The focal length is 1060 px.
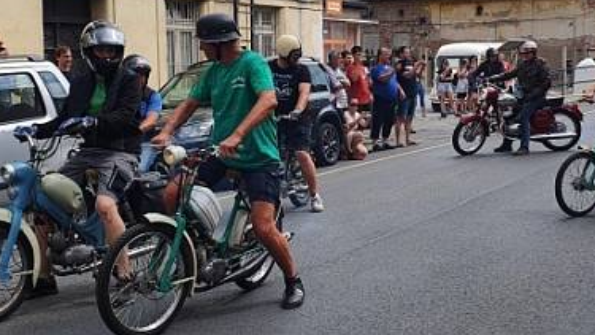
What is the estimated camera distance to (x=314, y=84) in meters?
15.0

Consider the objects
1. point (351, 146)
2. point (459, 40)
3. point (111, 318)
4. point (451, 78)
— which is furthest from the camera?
point (459, 40)

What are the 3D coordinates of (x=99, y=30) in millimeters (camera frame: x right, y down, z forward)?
(-1196, -828, 6525)

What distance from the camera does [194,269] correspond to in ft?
20.1

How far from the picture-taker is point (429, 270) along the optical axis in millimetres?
7456

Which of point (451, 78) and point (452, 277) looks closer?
point (452, 277)

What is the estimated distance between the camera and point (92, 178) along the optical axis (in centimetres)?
654

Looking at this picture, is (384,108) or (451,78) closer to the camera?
(384,108)

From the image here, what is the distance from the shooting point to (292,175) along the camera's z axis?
11.5 meters

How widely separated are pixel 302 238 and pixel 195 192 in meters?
2.79

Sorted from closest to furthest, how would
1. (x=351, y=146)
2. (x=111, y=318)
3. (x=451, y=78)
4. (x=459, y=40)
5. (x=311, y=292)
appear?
(x=111, y=318) < (x=311, y=292) < (x=351, y=146) < (x=451, y=78) < (x=459, y=40)

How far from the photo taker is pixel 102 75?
667cm

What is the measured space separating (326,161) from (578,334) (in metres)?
9.64

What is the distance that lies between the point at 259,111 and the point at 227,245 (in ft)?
2.87

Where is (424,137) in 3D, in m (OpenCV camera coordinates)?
(2.54, -0.60, 21.09)

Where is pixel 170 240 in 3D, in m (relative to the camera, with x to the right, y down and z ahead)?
(-0.70, 0.40, 5.98)

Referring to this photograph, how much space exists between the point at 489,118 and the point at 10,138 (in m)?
9.13

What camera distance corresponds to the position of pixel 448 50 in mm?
36389

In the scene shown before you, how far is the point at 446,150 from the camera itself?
17689 millimetres

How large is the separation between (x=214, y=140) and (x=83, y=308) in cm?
134

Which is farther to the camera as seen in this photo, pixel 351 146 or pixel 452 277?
pixel 351 146

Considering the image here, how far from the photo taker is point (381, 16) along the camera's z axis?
199 ft

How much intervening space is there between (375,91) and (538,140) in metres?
3.10
